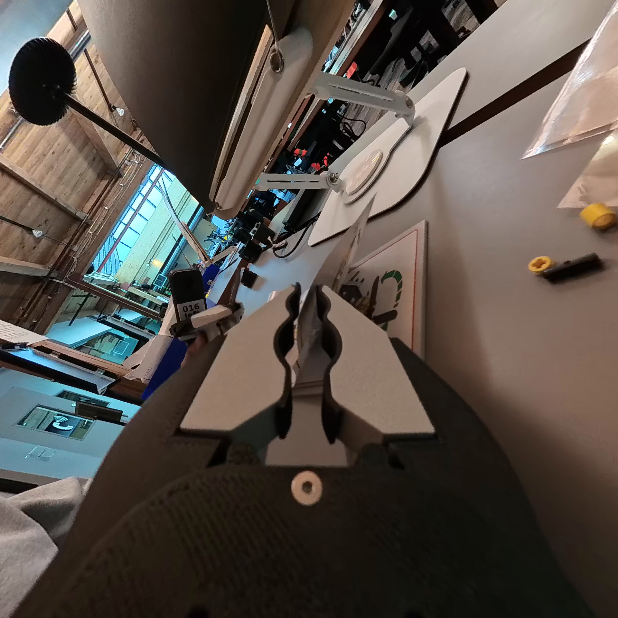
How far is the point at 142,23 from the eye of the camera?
238 mm

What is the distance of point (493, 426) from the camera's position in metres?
0.101

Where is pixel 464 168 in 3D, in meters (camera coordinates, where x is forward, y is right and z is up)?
(0.187, 0.112, 0.101)

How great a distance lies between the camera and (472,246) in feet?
0.489

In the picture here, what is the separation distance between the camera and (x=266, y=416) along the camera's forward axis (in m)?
0.068

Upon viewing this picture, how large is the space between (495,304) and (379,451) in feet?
0.333

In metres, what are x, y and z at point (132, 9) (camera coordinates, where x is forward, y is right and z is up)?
(0.236, -0.161, 0.273)

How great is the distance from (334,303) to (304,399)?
13.5cm

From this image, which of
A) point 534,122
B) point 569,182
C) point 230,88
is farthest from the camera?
point 230,88

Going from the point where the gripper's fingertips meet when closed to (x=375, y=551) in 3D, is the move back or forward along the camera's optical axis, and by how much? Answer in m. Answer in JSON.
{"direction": "back", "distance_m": 0.110}

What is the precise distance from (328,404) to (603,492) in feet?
0.264

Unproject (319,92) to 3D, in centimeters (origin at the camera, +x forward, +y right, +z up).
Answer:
(21.5, 0.8, 18.0)

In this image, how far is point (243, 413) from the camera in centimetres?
6.8

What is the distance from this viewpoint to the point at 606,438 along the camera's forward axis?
3.00 inches

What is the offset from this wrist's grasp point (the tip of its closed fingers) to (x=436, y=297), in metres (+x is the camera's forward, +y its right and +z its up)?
(0.002, 0.076, -0.008)

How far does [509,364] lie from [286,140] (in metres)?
2.655

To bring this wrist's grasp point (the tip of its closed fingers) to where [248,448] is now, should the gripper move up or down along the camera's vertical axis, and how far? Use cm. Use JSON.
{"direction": "down", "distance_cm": 4.6}

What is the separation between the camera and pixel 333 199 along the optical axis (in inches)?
16.30

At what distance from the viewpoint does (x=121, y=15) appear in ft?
0.833

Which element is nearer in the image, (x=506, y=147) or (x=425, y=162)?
(x=506, y=147)

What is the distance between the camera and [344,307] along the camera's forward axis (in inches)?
4.39

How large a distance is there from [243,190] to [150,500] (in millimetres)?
315

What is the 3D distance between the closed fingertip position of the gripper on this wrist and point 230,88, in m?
0.191

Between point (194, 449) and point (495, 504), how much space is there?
6.4 cm

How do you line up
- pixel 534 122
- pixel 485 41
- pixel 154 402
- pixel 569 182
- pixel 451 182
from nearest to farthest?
pixel 154 402 < pixel 569 182 < pixel 534 122 < pixel 451 182 < pixel 485 41

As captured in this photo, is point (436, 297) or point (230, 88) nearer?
point (436, 297)

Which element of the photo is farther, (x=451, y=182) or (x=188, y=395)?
(x=451, y=182)
